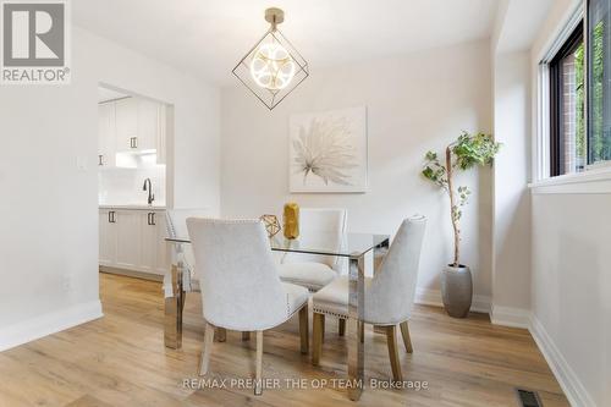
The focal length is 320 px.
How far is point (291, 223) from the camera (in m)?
2.26
